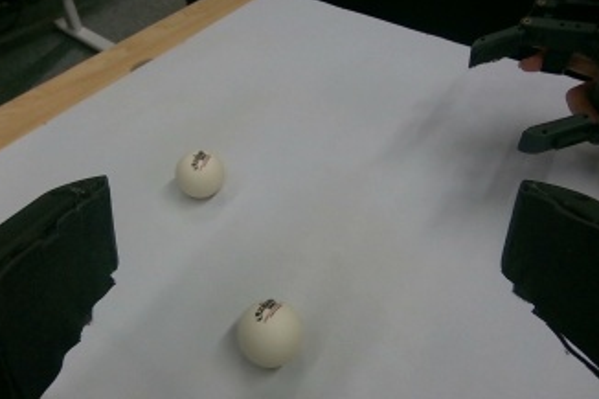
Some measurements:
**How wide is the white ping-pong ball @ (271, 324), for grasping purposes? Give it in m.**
0.037 m

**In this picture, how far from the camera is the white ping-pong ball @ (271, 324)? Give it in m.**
0.232 m

